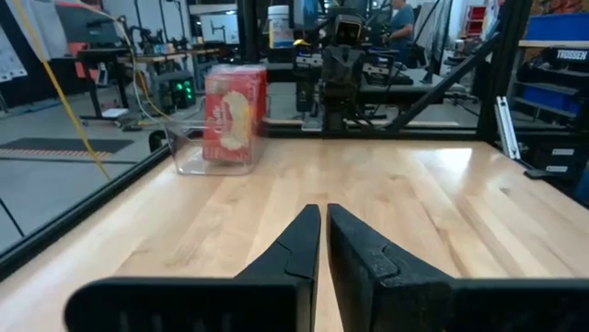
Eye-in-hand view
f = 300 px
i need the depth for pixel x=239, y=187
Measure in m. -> Approximately 0.51 m.
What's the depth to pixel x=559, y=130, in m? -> Approximately 0.71 m.
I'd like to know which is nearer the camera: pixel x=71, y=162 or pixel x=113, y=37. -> Pixel x=71, y=162.
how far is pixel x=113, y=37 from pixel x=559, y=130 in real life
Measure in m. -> Approximately 4.90 m.
